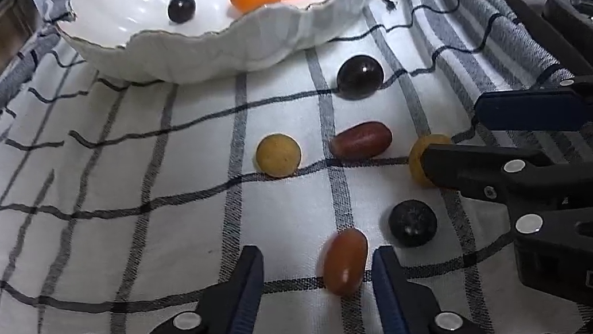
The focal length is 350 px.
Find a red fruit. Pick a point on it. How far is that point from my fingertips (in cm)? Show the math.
Where the fingertips would meet: pixel (316, 256), depth ≈ 13.1 cm
Red fruit: pixel (344, 260), depth ≈ 14.0 cm
Ahead = object depth - fingertip depth = 14.0 - 13.1 = 0.9 cm
Right of the fingertips ≈ 1.2 cm
Down from the fingertips ≈ 0.4 cm
Straight-line distance = √(ahead² + right² + down²) = √(0.9² + 1.2² + 0.4²) = 1.6 cm
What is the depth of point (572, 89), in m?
0.11
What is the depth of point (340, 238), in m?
0.15
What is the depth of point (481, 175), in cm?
11.1
